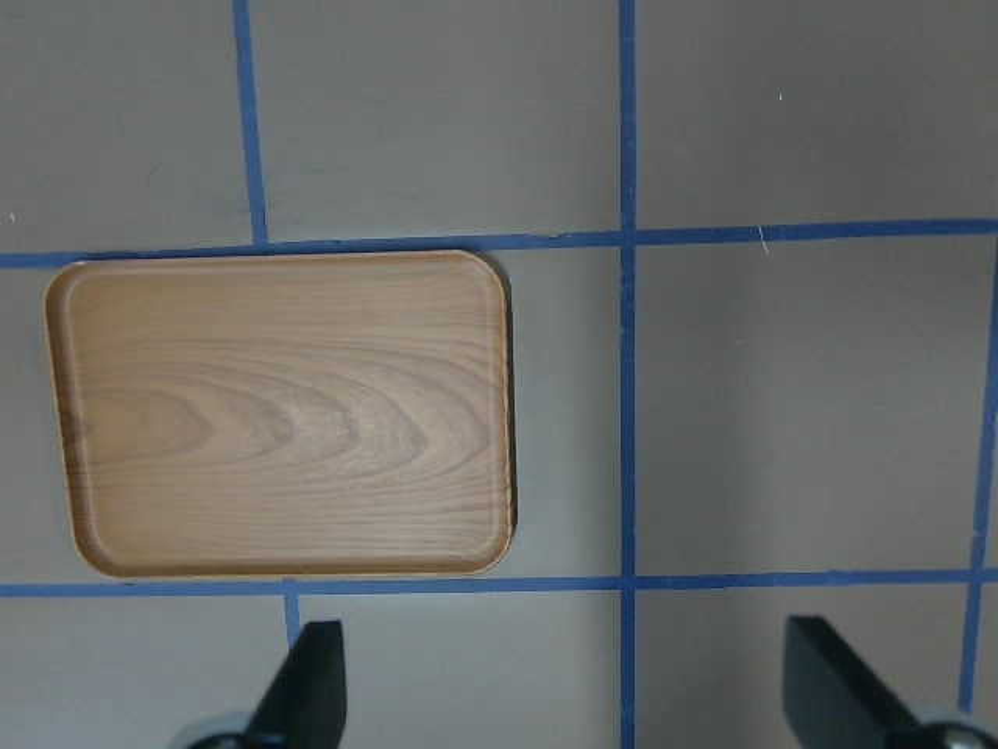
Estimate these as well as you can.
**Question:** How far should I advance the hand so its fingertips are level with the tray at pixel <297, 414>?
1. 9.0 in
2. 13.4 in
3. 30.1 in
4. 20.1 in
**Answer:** 2

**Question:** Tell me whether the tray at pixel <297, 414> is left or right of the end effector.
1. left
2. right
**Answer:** 1

